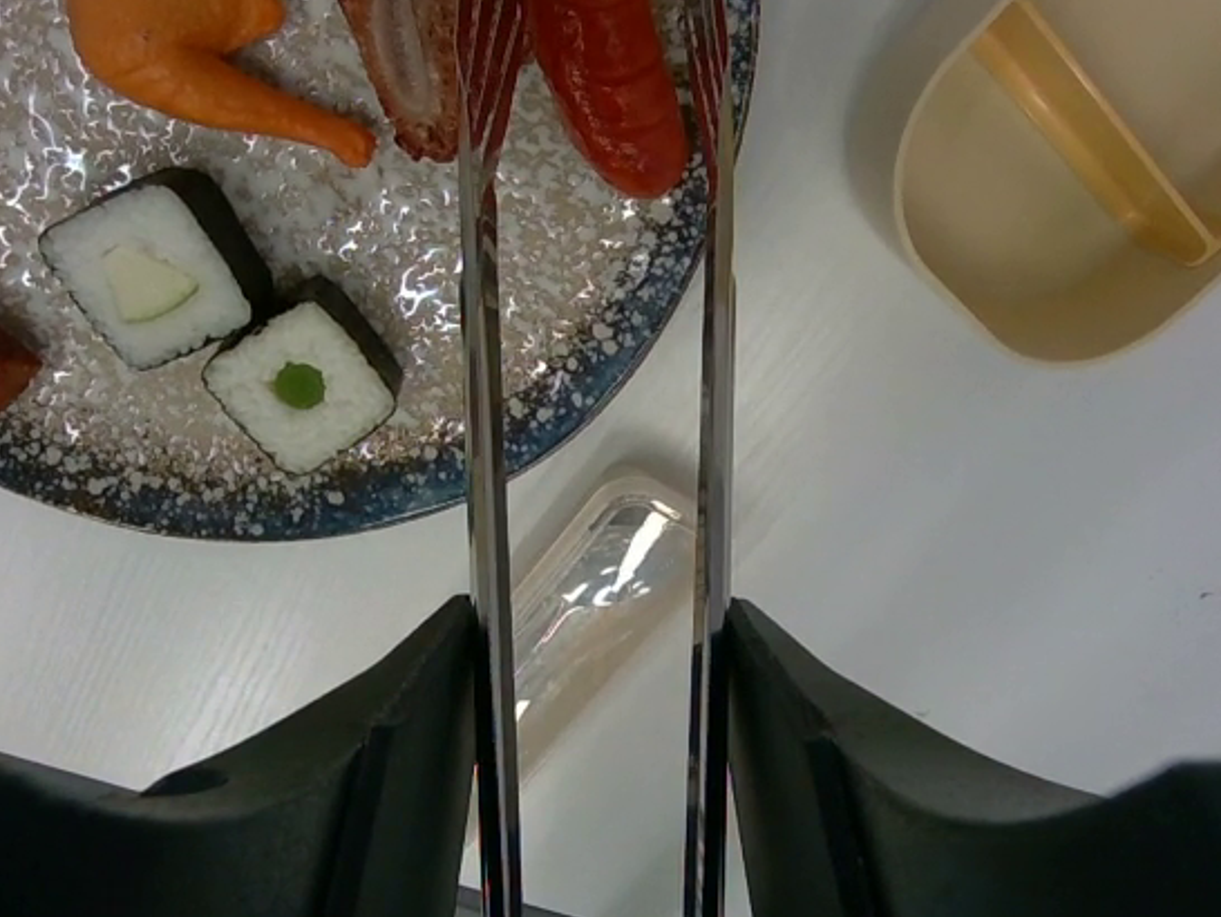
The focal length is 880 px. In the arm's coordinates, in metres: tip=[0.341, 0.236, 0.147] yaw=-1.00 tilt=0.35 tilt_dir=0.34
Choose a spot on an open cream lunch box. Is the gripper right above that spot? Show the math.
Open cream lunch box: pixel (1070, 173)
Where the gripper would land: (565, 348)
Error right in the image ≈ 0.148 m
Error up in the image ≈ 0.045 m
Image right, in the arm's axes = (cos(yaw), sin(yaw)) = (cos(-1.00), sin(-1.00)) = (0.540, -0.841)
Image up, in the arm's axes = (-sin(yaw), cos(yaw)) = (0.841, 0.540)
Move = error right × image right + error up × image up = 0.148 × (0.540, -0.841) + 0.045 × (0.841, 0.540) = (0.118, -0.100) m
Goal = tip + move = (0.341, 0.236) + (0.118, -0.100) = (0.459, 0.136) m
Distance to move = √(0.118² + (-0.100)²) = 0.155 m
Lined up (within 0.02 m)? 0.155 ≥ 0.02, so no
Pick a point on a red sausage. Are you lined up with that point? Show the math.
Red sausage: pixel (604, 61)
Where the gripper would land: (565, 348)
Error right in the image ≈ 0.011 m
Error up in the image ≈ 0.078 m
Image right, in the arm's axes = (cos(yaw), sin(yaw)) = (cos(-1.00), sin(-1.00)) = (0.540, -0.841)
Image up, in the arm's axes = (-sin(yaw), cos(yaw)) = (0.841, 0.540)
Move = error right × image right + error up × image up = 0.011 × (0.540, -0.841) + 0.078 × (0.841, 0.540) = (0.072, 0.033) m
Goal = tip + move = (0.341, 0.236) + (0.072, 0.033) = (0.413, 0.269) m
Distance to move = √(0.072² + 0.033²) = 0.079 m
Lined up (within 0.02 m)? 0.079 ≥ 0.02, so no
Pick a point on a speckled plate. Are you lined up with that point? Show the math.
Speckled plate: pixel (443, 394)
Where the gripper would land: (565, 348)
Error right in the image ≈ -0.037 m
Error up in the image ≈ -0.015 m
Image right, in the arm's axes = (cos(yaw), sin(yaw)) = (cos(-1.00), sin(-1.00)) = (0.540, -0.841)
Image up, in the arm's axes = (-sin(yaw), cos(yaw)) = (0.841, 0.540)
Move = error right × image right + error up × image up = -0.037 × (0.540, -0.841) + (-0.015) × (0.841, 0.540) = (-0.033, 0.023) m
Goal = tip + move = (0.341, 0.236) + (-0.033, 0.023) = (0.308, 0.259) m
Distance to move = √((-0.033)² + 0.023²) = 0.040 m
Lined up (within 0.02 m)? 0.040 ≥ 0.02, so no
